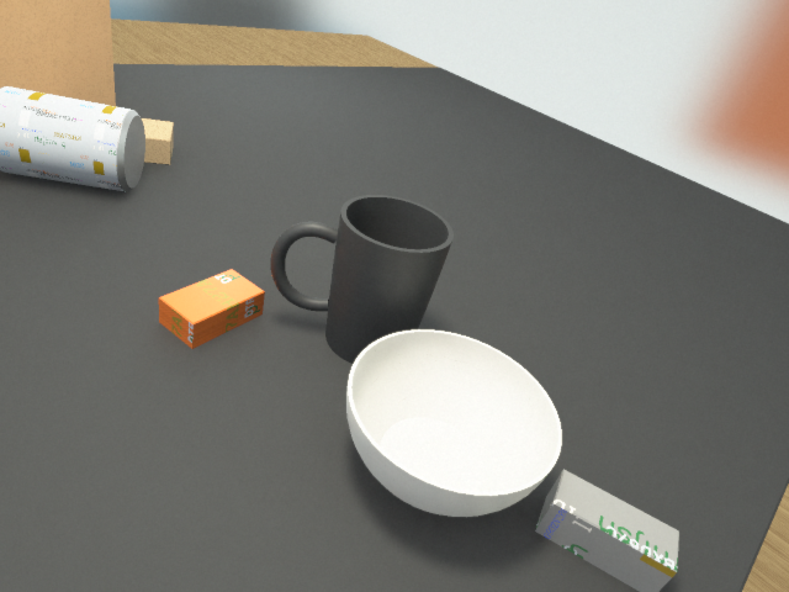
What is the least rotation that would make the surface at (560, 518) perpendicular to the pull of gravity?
90 deg
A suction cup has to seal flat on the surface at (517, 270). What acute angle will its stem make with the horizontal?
90 deg
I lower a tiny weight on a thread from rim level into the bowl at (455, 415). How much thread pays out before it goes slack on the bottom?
5 cm
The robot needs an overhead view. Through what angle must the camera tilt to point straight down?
56 deg
